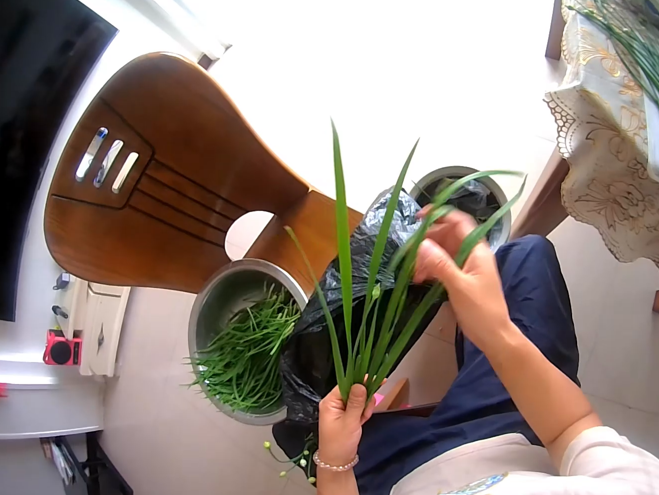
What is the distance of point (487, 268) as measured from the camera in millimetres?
238

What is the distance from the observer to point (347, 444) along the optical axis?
29.1 cm

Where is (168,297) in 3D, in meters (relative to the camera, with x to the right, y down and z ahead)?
(-0.865, 0.265, 1.473)

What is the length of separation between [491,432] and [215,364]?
0.571 meters

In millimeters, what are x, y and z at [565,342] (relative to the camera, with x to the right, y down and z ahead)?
(374, 153, 367)

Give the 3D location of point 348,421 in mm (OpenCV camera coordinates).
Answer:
(19, 191, 301)

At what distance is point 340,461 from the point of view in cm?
28.7

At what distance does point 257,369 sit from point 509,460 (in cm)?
48.1

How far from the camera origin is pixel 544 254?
1.429ft

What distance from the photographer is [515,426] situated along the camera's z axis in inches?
12.74

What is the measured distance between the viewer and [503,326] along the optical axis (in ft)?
0.745

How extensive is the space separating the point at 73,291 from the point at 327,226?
5.229ft

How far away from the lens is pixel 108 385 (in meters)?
1.745

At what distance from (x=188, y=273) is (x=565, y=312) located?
2.393 feet

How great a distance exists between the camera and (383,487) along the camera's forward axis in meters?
0.378

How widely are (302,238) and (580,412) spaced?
0.606m

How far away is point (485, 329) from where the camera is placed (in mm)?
230

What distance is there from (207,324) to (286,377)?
376 millimetres
